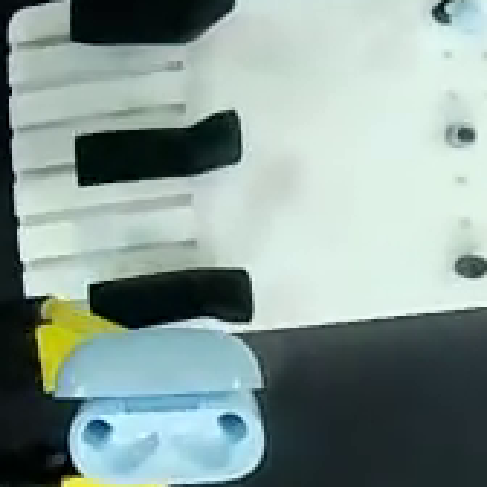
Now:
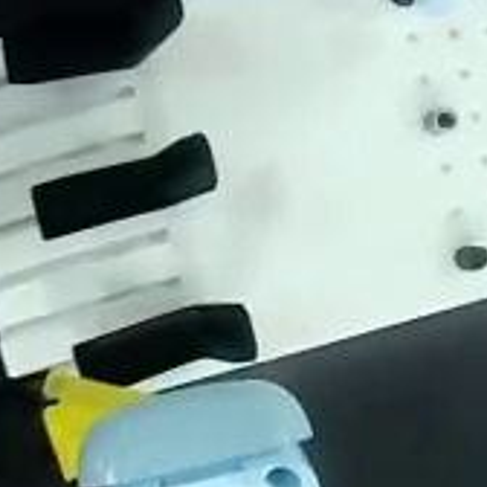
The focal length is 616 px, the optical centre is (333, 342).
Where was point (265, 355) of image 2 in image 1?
[261, 323]
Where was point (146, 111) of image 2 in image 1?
[190, 86]
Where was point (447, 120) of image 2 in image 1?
[468, 135]
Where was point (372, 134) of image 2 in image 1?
[393, 137]
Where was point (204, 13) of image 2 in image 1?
[255, 4]
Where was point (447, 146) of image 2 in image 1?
[464, 160]
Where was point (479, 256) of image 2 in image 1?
[479, 267]
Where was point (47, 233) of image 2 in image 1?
[83, 180]
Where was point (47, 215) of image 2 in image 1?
[85, 165]
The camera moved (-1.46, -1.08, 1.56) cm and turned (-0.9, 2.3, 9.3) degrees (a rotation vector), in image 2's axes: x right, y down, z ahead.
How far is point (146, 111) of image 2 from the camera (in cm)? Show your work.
Match in image 1: (190, 86)
Lens distortion: too large to triangulate
Estimated depth ≈ 21.9 cm
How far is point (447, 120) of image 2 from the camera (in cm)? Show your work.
Match in image 1: (468, 135)
Lens distortion: too large to triangulate
Estimated depth ≈ 24.1 cm
